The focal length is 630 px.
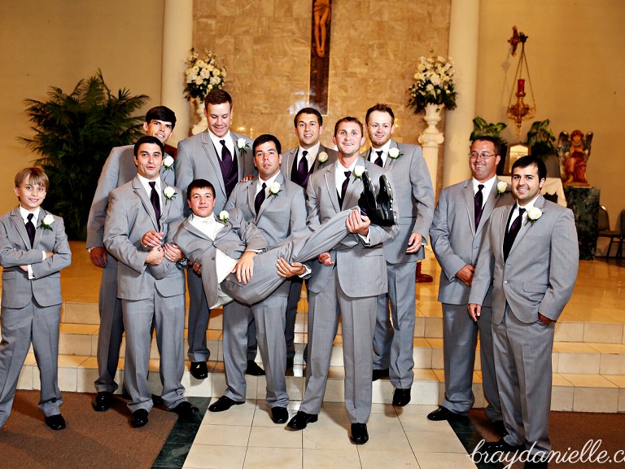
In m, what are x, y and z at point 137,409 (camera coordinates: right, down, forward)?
(-1.08, 1.08, 3.87)

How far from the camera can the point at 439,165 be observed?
9993 millimetres

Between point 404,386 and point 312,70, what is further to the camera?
point 312,70

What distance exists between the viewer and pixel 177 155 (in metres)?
4.41

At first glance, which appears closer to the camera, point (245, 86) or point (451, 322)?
point (451, 322)

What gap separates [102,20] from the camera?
10343 millimetres

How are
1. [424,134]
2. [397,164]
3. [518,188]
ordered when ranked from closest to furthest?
[518,188], [397,164], [424,134]

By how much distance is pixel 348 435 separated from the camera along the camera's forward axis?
384 cm

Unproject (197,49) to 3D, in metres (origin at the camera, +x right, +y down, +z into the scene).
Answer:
(-1.79, -2.88, 9.84)

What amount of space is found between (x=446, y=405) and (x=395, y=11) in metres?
7.29

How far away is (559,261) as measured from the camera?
3426 millimetres

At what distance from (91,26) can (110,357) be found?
25.7ft

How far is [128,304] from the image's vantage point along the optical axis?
151 inches

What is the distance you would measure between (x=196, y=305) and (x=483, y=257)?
1.92 m

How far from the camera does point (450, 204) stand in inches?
165

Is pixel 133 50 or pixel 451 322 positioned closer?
pixel 451 322

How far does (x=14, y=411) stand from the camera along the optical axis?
400 centimetres

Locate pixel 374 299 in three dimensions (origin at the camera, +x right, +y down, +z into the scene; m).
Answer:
(0.37, 0.39, 3.78)

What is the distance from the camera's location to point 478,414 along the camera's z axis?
427 cm

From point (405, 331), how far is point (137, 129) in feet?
23.1

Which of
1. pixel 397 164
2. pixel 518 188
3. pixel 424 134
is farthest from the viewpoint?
pixel 424 134

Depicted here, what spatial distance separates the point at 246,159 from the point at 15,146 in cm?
746

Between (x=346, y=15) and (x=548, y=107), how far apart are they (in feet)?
12.4
